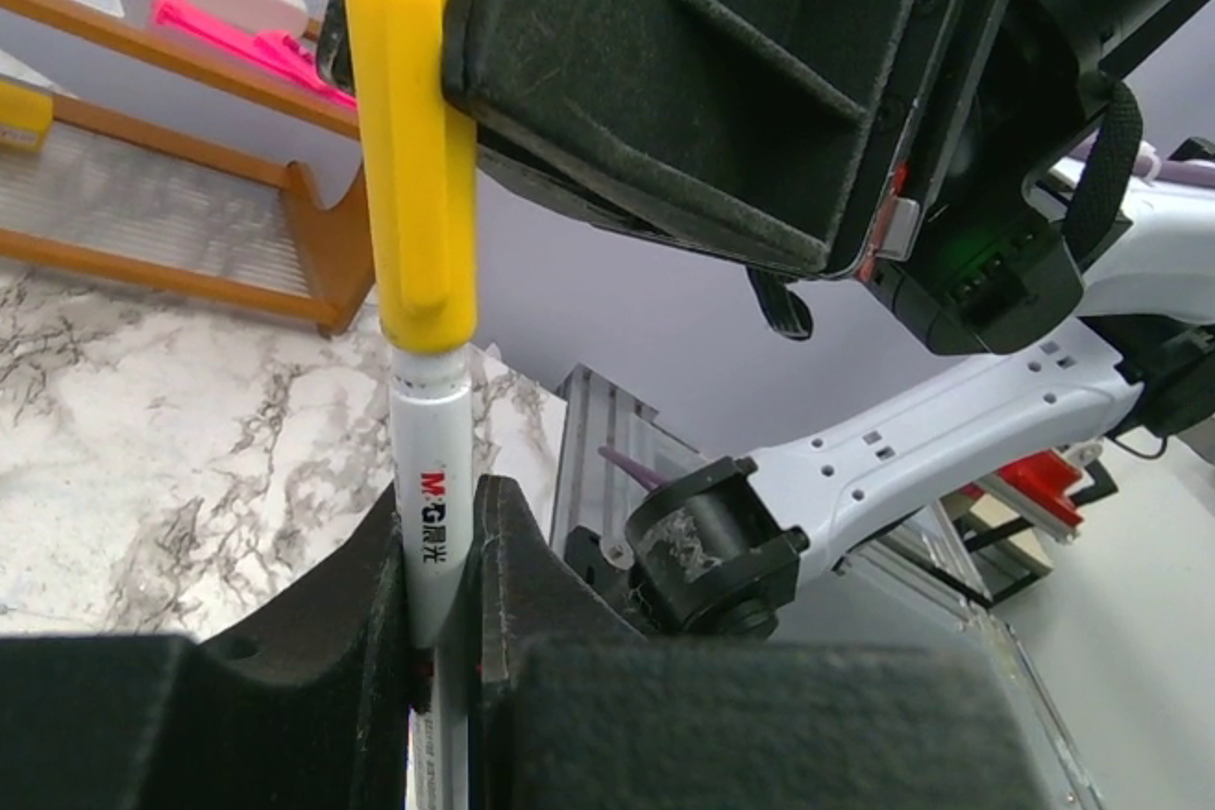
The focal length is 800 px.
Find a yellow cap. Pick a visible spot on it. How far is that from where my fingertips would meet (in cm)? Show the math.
Where the fingertips would meet: at (450, 494), depth: about 14.9 cm
Yellow cap: at (420, 134), depth: about 7.4 cm
Ahead = object depth - fingertip depth = 7.4 - 14.9 = -7.5 cm
Right of the fingertips: about 0.1 cm
Down from the fingertips: about -4.3 cm
Distance = sqrt(ahead^2 + right^2 + down^2) = sqrt((-7.5)^2 + 0.1^2 + (-4.3)^2) = 8.6 cm
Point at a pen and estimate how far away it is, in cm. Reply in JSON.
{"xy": [398, 4], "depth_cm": 6.9}
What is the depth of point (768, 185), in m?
0.119
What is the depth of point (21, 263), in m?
0.463
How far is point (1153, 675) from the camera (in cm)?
200.5
